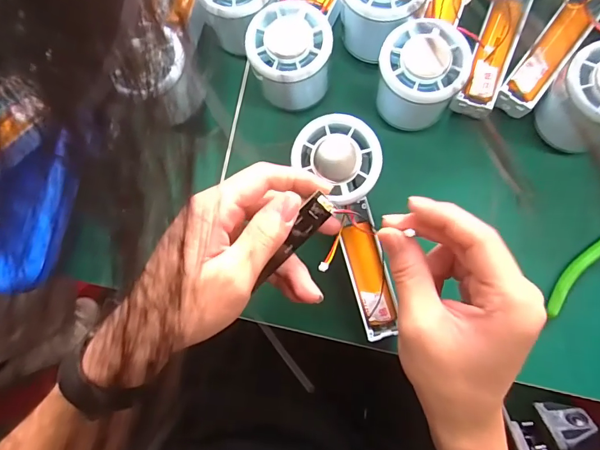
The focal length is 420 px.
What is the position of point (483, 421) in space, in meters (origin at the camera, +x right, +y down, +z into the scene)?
(0.099, 0.105, 0.228)

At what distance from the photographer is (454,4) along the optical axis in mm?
292

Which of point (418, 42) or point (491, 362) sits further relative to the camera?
point (418, 42)

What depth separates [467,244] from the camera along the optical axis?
0.710 ft

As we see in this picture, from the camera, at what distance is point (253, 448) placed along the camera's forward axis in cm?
39.9

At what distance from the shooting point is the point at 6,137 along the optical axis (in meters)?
0.33

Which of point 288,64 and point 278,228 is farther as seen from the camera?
point 288,64

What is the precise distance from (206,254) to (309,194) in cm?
7.1

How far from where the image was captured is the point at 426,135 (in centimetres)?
32.7

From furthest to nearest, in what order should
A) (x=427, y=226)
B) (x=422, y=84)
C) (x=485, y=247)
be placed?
(x=422, y=84) → (x=427, y=226) → (x=485, y=247)

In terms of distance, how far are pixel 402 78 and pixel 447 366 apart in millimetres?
175

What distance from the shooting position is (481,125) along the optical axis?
1.053ft

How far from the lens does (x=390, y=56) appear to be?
0.891ft

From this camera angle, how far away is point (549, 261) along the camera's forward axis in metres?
0.31

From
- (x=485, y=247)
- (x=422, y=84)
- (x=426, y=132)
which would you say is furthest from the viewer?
(x=426, y=132)

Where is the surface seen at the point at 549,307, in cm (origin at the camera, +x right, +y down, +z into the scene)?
(17.9, 5.9, 29.9)

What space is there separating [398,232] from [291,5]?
0.17 m

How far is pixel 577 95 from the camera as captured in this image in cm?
25.6

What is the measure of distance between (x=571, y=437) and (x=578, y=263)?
11.9 cm

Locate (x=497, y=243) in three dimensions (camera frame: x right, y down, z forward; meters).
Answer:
(0.101, 0.009, 0.212)

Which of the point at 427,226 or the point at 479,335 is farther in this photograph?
the point at 427,226

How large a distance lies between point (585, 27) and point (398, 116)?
0.448ft

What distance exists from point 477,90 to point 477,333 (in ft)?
0.57
